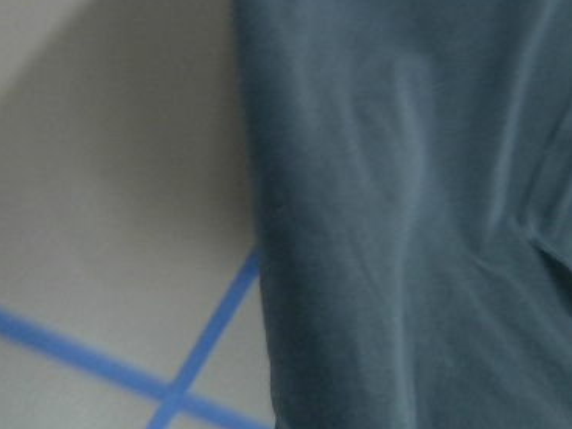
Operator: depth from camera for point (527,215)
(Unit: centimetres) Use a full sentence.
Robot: From the lens, point (527,215) is about 43.1 centimetres away.
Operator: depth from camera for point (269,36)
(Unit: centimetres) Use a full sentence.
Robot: From the lens, point (269,36) is about 31.2 centimetres away.
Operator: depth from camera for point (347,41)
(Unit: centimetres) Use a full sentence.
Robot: From the lens, point (347,41) is about 33.8 centimetres away.
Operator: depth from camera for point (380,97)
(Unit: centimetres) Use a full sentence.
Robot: From the lens, point (380,97) is about 35.0 centimetres away.
